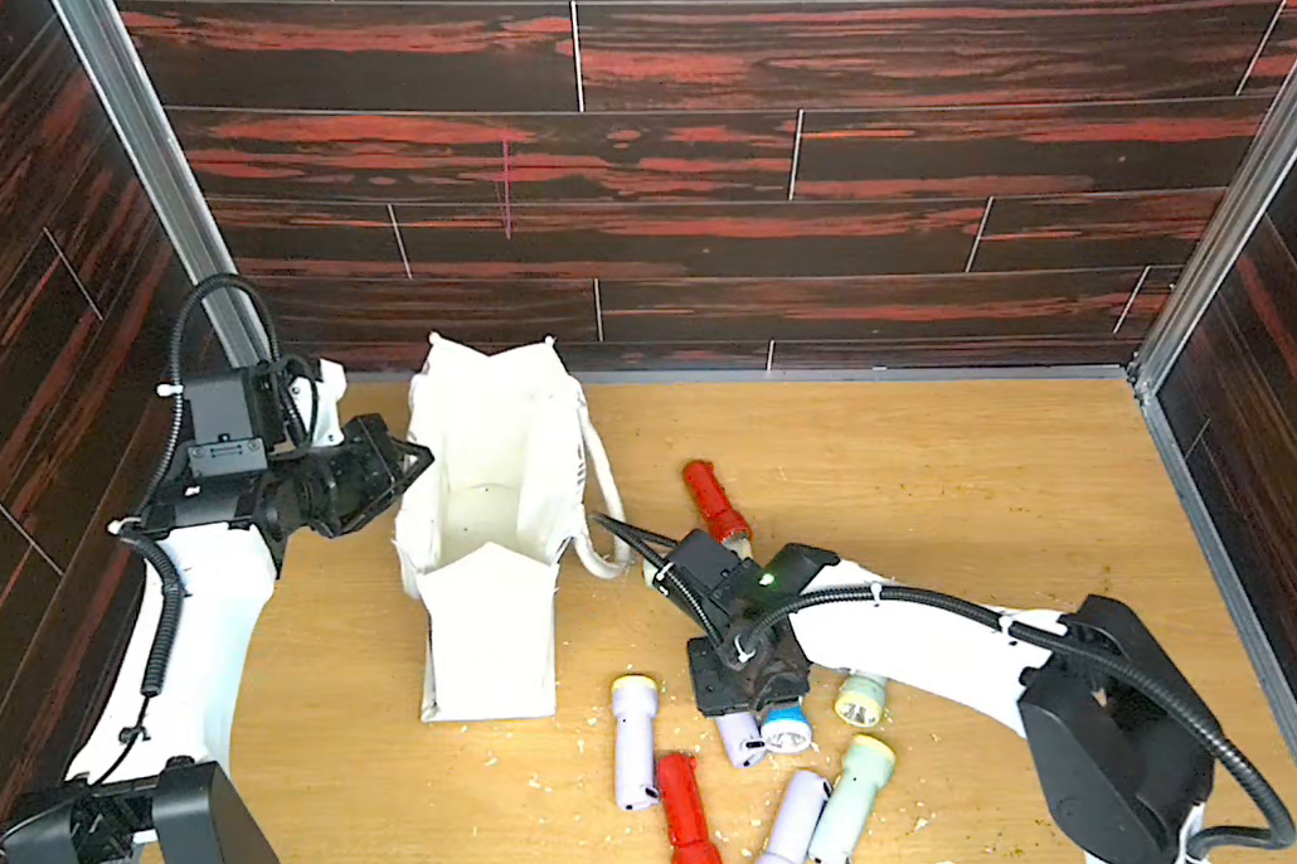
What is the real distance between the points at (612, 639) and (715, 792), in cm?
19.4
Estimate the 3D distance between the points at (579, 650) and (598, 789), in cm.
14.8
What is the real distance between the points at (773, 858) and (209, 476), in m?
0.556
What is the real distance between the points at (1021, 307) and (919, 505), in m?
0.298
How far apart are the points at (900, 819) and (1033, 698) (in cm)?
42.7
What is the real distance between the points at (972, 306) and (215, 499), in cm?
90.5
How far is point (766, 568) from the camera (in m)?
0.677
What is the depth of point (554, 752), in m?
0.904
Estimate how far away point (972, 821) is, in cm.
86.0
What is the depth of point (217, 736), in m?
0.478
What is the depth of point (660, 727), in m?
0.915
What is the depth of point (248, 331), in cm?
115.7
